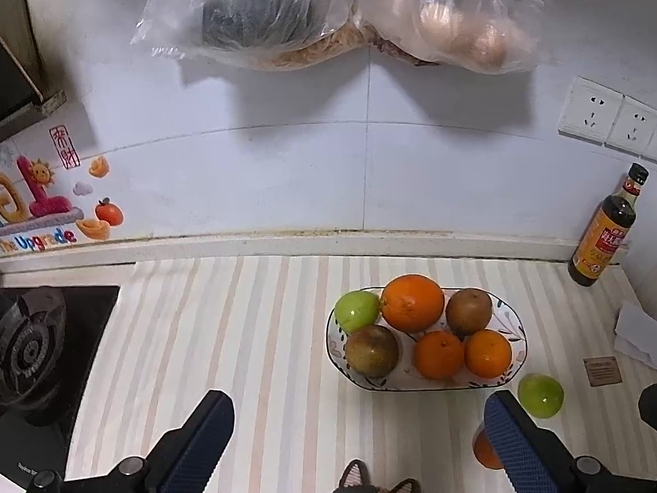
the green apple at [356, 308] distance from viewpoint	425mm
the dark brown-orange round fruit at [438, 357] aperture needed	62mm
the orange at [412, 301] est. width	81mm
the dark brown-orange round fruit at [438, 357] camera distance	395mm
